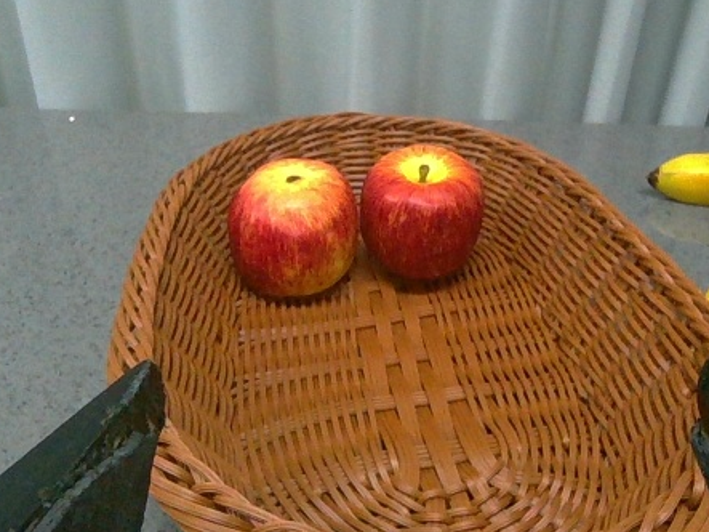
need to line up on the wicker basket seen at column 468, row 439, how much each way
right 3 cm, then down 14 cm
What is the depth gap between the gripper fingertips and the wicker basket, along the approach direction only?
around 11 cm
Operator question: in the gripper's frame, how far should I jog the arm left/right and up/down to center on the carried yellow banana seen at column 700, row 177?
right 24 cm, then down 13 cm
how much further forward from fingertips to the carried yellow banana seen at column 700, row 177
around 35 cm
